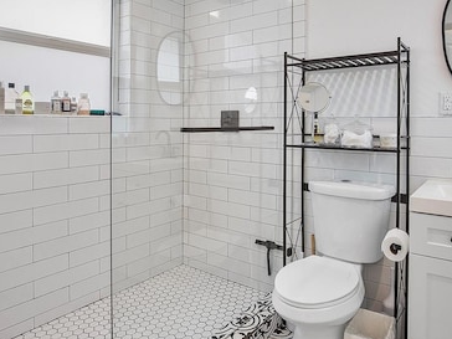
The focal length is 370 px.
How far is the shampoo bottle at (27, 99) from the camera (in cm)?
211.9
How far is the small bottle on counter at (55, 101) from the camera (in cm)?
228.1
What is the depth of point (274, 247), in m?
2.37
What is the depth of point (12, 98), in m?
2.07
